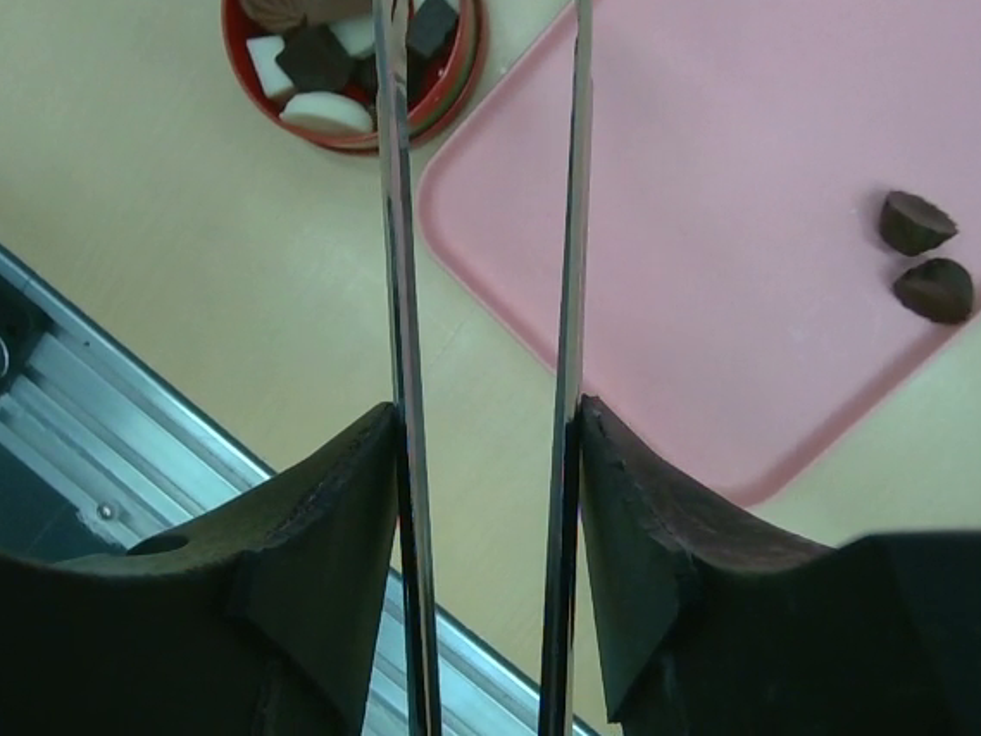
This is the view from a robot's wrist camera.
<question>Measured only along the gripper's pointing direction, how far away from the fingertips is the pink tray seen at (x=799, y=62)? Measure in cm. Round it. Reply in plain English.</question>
<answer>Looking down the gripper's axis, the fingertips are behind the pink tray by 19 cm.</answer>
<question>How far is it from the fingertips to the dark chocolate seen at (x=933, y=288)? Measure in cm. Round it. Reply in plain English.</question>
<answer>The dark chocolate seen at (x=933, y=288) is located 22 cm from the end effector's fingertips.</answer>
<question>Test item: indicate whether the pink tray is located left or right of the gripper. Reply in plain English.</question>
<answer>To reach the pink tray, the hand has to go right.</answer>
